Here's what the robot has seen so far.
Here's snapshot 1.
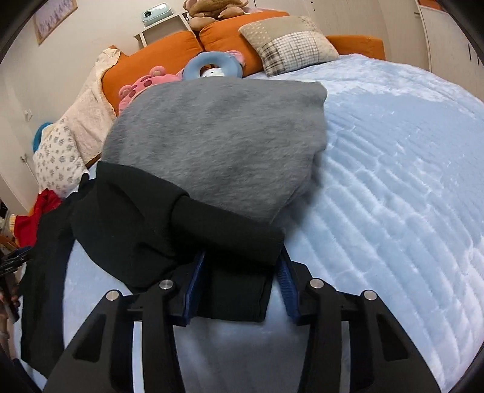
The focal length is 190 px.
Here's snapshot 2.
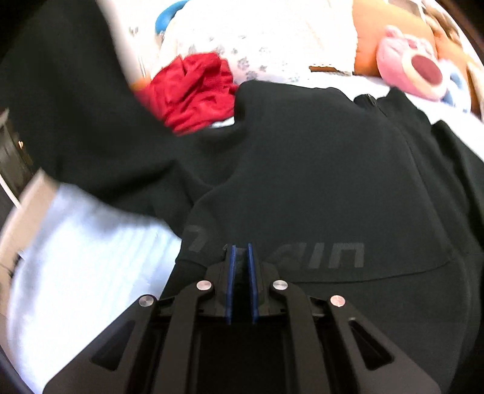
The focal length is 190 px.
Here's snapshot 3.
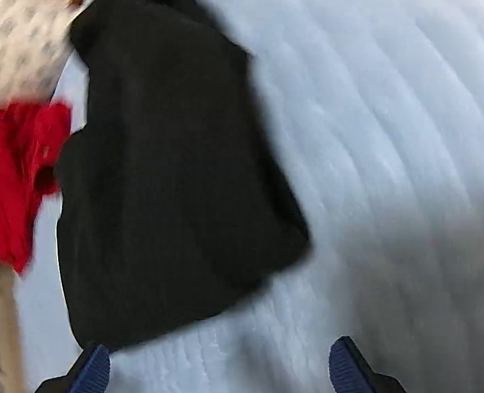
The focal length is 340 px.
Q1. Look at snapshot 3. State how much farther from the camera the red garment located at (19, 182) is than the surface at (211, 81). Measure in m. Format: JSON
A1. {"result_m": 0.418}

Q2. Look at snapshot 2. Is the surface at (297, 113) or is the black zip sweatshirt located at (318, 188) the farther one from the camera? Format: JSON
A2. {"result": "surface at (297, 113)"}

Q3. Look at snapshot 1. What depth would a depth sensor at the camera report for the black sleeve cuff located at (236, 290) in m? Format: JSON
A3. {"result_m": 0.102}

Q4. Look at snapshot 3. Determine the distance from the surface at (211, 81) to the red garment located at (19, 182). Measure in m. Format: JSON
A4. {"result_m": 0.612}

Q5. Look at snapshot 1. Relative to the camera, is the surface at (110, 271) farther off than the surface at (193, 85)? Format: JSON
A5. {"result": false}

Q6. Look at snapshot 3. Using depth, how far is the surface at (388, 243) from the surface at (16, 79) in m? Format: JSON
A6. {"result_m": 0.783}

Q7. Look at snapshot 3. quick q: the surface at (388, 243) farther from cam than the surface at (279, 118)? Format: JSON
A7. {"result": false}

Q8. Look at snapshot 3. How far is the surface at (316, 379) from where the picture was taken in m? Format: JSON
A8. {"result_m": 0.154}

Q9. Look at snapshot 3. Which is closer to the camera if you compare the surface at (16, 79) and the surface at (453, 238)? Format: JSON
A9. {"result": "surface at (453, 238)"}

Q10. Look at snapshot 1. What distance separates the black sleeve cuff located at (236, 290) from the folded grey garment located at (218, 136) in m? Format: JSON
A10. {"result_m": 0.100}

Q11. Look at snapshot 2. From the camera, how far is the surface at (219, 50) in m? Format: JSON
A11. {"result_m": 0.357}

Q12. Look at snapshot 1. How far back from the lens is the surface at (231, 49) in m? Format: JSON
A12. {"result_m": 0.728}

